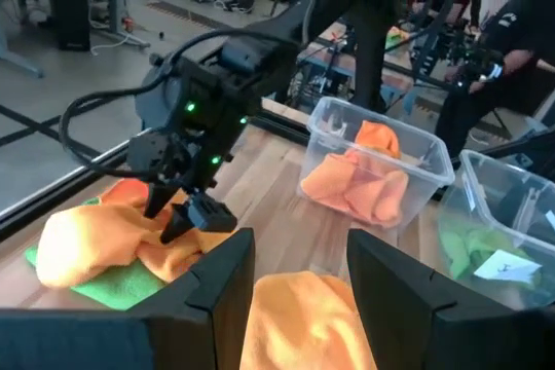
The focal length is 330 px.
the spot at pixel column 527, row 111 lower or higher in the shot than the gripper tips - Higher
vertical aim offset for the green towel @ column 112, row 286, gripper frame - Down 17.4 cm
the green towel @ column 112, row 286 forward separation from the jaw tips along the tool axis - 21.3 cm
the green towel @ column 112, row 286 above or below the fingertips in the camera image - Below
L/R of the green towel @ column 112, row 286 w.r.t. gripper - Left
